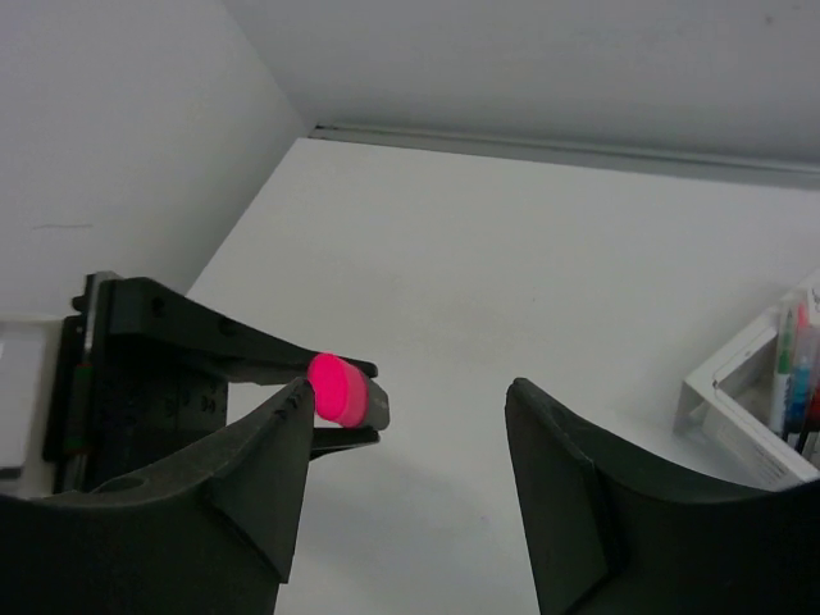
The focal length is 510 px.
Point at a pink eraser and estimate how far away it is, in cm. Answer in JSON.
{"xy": [340, 387], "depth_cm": 19.4}
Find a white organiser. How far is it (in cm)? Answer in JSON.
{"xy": [724, 404], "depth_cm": 32.5}
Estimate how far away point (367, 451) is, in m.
0.545
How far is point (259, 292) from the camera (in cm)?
73.4
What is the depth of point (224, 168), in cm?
89.4
